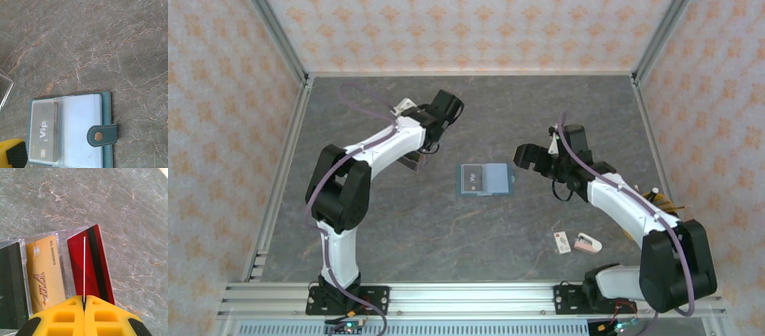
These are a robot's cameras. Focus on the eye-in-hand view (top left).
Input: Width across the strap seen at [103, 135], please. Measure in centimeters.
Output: It measures about 2.2 centimeters.
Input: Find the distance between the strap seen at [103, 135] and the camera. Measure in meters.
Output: About 0.174 meters.
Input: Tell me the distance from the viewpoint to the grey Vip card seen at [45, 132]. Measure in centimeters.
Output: It's roughly 24.9 centimeters from the lens.
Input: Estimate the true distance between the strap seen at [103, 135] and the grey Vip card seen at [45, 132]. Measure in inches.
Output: Roughly 4.7 inches.
